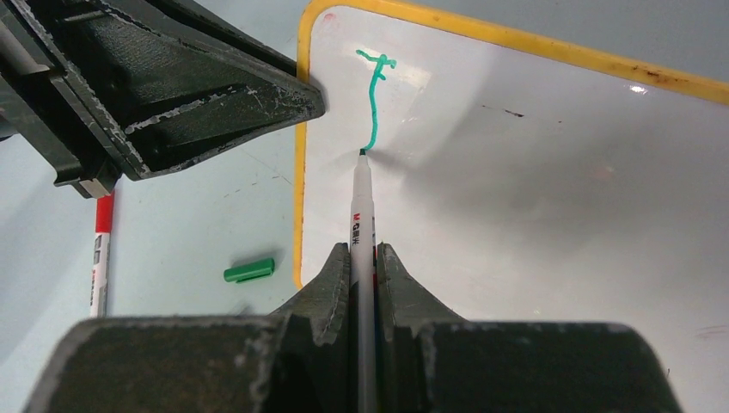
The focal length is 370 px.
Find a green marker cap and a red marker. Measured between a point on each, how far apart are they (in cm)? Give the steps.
Green marker cap: at (256, 270), depth ≈ 29.9 cm
Red marker: at (102, 232), depth ≈ 31.6 cm
Offset in the image plane ≈ 14.2 cm
Depth offset = 31.6 - 29.9 = 1.7 cm
Distance = sqrt(offset in the image plane^2 + depth offset^2) = sqrt(14.2^2 + 1.7^2) = 14.3 cm
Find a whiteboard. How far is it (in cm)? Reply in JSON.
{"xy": [550, 163], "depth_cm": 15.4}
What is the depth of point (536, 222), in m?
0.17
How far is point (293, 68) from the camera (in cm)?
16.8
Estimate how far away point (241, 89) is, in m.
0.15
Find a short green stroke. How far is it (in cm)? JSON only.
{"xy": [381, 60], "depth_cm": 15.2}
